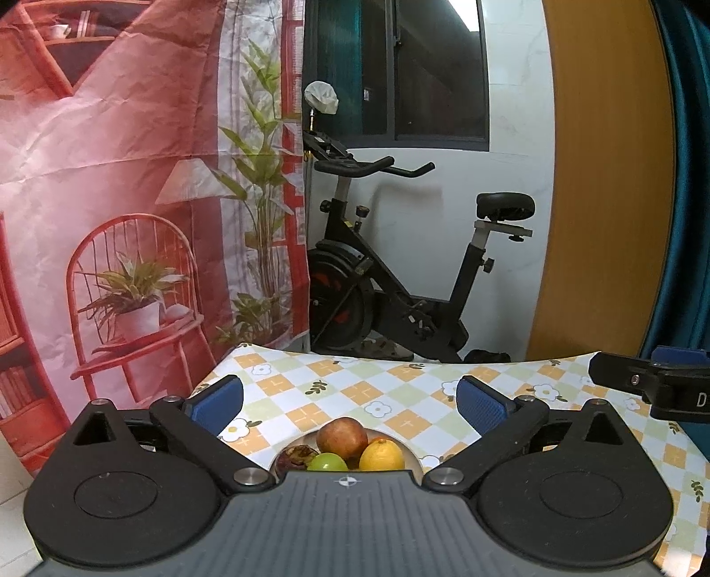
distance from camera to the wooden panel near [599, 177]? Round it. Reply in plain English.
Its depth is about 55 cm.
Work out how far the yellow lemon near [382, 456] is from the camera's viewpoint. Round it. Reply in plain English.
I'd estimate 36 cm.
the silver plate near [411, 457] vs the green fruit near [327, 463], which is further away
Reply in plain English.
That's the silver plate.
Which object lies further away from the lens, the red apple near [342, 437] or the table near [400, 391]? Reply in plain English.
The table is further.
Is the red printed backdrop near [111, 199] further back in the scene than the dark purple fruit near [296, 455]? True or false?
True.
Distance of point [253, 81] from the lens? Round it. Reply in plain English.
Its depth is about 91 cm.
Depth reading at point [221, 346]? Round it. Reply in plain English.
Estimated at 106 cm.
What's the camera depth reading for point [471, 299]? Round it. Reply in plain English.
Maybe 143 cm.
